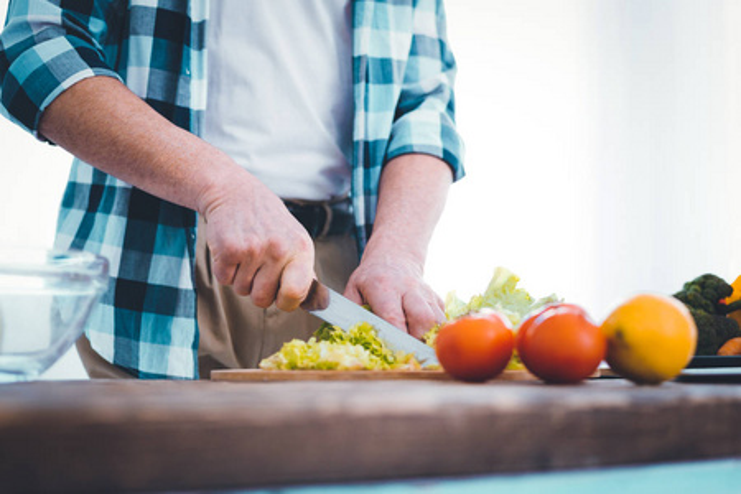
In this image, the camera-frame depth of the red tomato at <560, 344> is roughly 34.0 inches.
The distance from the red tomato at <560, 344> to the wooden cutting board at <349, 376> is 8.4 inches.
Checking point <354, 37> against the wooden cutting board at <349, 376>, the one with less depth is the wooden cutting board at <349, 376>.
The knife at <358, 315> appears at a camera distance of 44.0 inches.
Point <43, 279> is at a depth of 32.4 inches.
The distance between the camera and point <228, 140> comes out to 50.8 inches.
